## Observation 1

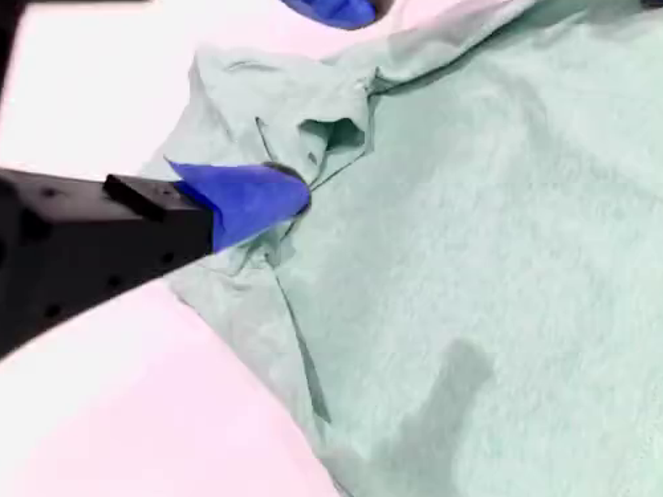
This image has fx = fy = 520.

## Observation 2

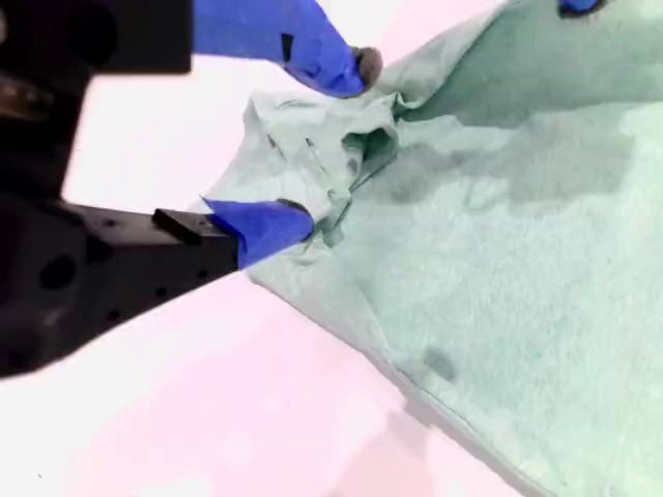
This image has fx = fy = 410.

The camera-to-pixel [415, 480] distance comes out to 156 mm.
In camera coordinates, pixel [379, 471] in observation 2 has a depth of 165 mm.
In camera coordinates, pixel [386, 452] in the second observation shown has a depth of 165 mm.
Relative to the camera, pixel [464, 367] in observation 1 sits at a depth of 156 mm.
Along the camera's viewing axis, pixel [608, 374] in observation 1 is 137 mm out.
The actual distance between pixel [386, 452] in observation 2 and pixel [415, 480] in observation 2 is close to 15 mm.
